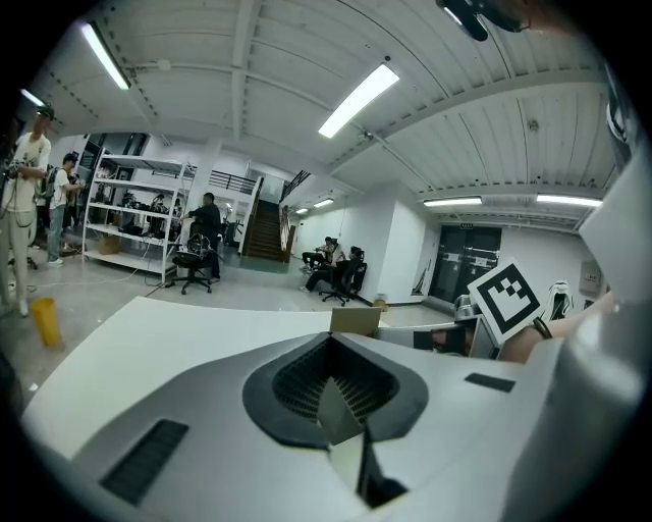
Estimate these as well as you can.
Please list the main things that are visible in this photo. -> People, office chairs, white shelving, a staircase, ceiling lights, a yellow bin, a black-and-white square marker and gripper parts.
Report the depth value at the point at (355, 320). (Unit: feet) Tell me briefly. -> It's roughly 0.6ft from the lens.
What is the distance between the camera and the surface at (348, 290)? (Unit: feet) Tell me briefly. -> Depth: 9.4ft.
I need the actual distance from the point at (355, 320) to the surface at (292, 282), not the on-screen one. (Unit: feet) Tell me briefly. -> approx 10.6ft
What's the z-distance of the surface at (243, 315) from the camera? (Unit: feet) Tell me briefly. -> 1.3ft, roughly.
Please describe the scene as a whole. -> The photo is a wide, fisheye view of a large indoor room with a pale ceiling and bright strip lights. Several people are standing or sitting in the background near a white shelving unit and a staircase. In the foreground are a pale surface, parts of a gripper and a square black-and-white patterned marker on the right.
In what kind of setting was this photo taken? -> It was taken indoors in a large, open workspace with white walls and a pale floor.
